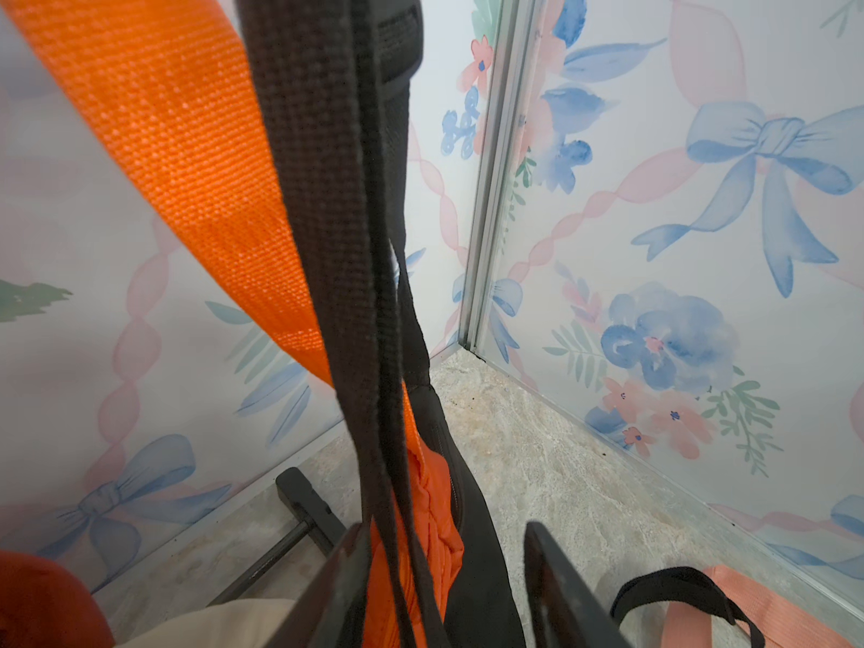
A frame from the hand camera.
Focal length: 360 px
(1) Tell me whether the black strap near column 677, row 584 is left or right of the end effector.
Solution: right
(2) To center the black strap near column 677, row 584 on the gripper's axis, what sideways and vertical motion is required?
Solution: right 22 centimetres, down 27 centimetres
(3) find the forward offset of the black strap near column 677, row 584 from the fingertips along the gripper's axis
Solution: roughly 15 centimetres
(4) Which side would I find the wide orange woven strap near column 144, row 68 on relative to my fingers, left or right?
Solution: left
